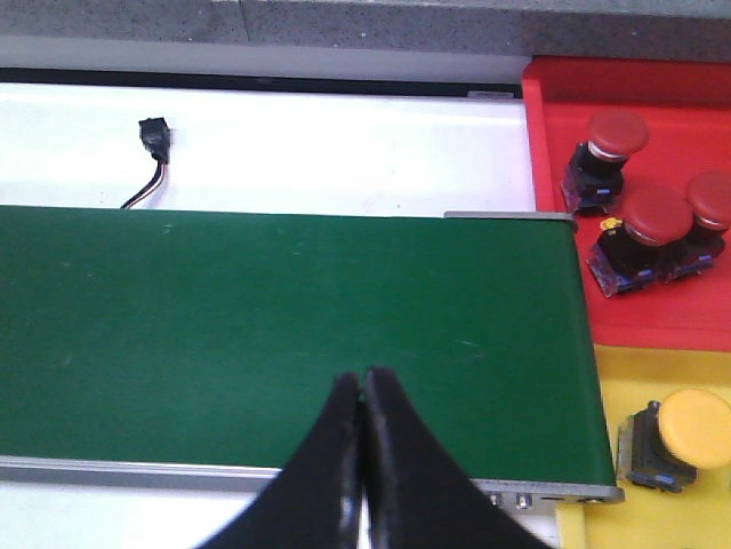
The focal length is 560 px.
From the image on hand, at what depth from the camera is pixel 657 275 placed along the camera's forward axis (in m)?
0.37

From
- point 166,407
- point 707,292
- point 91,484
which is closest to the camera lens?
point 166,407

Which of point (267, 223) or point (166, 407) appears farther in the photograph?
point (267, 223)

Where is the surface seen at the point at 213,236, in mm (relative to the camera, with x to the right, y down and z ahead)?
(-88, -15, 334)

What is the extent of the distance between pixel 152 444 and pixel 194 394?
0.097 ft

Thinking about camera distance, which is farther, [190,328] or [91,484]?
[91,484]

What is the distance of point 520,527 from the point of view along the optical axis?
0.06 m

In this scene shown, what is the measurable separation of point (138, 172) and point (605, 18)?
0.36 metres

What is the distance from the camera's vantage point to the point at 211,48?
466 millimetres

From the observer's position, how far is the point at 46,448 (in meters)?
0.28

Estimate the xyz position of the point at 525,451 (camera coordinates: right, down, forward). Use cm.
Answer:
(7.8, 9.0, 26.9)

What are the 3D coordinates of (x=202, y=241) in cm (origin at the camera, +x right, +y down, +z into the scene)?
(-9.4, -1.1, 33.2)

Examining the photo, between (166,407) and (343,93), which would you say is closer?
(166,407)

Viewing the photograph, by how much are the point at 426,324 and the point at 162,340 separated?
0.465ft

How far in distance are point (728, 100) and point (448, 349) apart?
0.34 meters

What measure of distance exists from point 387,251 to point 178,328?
0.405 ft

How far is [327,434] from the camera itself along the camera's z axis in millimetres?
87

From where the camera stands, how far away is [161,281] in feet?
1.05

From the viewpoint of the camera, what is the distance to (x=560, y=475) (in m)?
0.26

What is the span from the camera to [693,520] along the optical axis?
31.0 cm

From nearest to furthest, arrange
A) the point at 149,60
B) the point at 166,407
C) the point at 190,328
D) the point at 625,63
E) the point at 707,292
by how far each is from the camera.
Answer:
the point at 166,407 → the point at 190,328 → the point at 707,292 → the point at 625,63 → the point at 149,60

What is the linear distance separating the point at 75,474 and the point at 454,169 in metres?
0.32

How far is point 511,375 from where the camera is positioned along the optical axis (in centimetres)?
28.8
